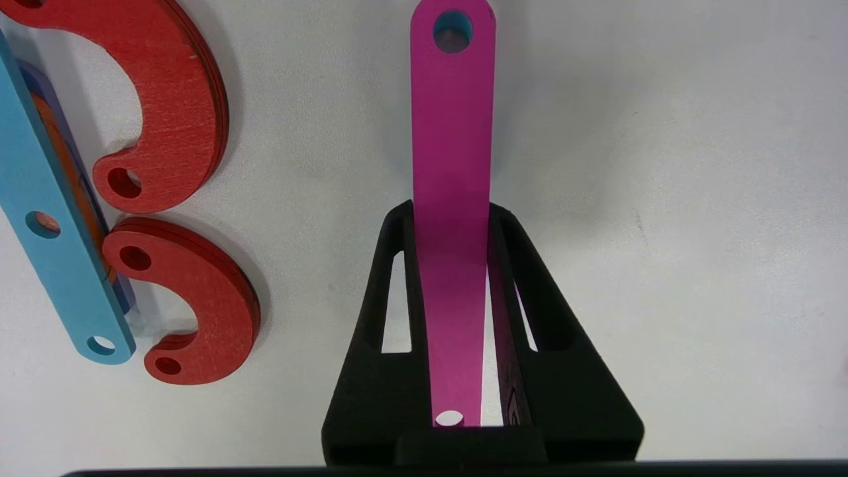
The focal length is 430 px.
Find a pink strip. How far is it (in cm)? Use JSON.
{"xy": [452, 77], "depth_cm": 9.6}
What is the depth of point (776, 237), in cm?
13.6
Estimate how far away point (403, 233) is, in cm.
11.2
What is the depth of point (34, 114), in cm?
11.2
